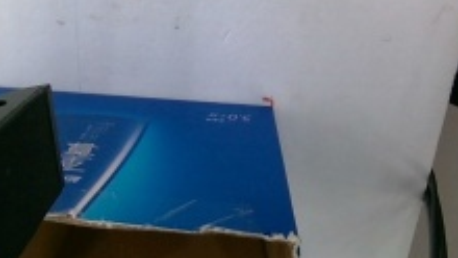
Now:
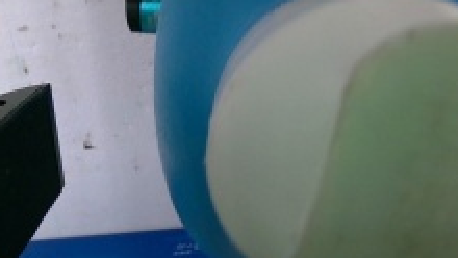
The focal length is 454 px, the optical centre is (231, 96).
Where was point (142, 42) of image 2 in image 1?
out of view
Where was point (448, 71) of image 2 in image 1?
out of view
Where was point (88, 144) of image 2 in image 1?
out of view
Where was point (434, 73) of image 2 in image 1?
out of view
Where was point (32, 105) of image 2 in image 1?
on the gripper
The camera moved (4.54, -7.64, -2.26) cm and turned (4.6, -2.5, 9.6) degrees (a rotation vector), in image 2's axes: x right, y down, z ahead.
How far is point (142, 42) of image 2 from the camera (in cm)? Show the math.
Same point in image 1: out of view, so can't triangulate
Depth by eye ≈ 33.9 cm
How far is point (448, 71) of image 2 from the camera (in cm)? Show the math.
Same point in image 1: out of view, so can't triangulate
Depth by eye ≈ 5.4 cm
